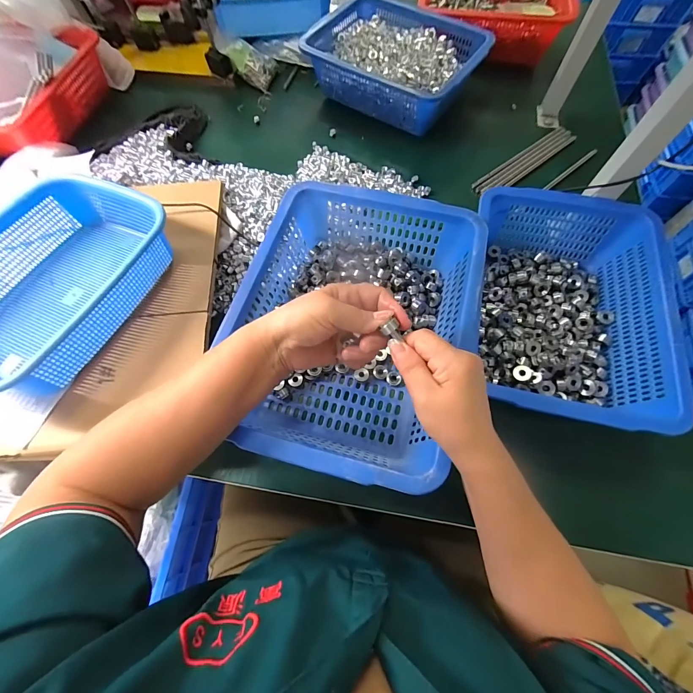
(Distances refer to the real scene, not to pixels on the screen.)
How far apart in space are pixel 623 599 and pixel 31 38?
184.2 centimetres

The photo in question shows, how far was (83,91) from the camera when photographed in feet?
2.142

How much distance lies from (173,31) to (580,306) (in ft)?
3.278

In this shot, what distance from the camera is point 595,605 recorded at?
274 mm

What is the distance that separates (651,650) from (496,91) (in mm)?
1273

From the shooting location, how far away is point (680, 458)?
0.426 metres

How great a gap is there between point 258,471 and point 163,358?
185 millimetres

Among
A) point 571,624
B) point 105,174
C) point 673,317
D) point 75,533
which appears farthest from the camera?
point 105,174

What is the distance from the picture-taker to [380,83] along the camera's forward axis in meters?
0.595

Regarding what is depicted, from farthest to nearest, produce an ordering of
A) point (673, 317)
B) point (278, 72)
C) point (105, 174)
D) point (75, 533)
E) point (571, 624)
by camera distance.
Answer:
point (278, 72) > point (105, 174) > point (673, 317) > point (571, 624) > point (75, 533)

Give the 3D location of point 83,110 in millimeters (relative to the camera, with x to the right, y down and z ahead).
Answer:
(-536, -481, 669)

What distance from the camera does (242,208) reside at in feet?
1.782

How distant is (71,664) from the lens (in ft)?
0.532

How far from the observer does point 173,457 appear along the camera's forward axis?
28.3cm

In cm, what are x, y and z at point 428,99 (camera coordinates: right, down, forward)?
(14.2, -42.7, 56.9)

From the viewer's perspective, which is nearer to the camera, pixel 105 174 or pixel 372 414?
pixel 372 414

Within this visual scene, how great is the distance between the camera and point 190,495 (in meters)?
0.729

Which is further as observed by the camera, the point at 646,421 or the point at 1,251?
the point at 1,251

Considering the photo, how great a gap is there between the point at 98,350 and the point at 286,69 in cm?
74.0

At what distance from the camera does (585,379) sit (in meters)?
0.420

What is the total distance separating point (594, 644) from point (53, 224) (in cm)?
76.3

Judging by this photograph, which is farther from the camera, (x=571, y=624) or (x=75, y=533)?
(x=571, y=624)

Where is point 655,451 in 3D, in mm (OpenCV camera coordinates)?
(429, 145, 456)
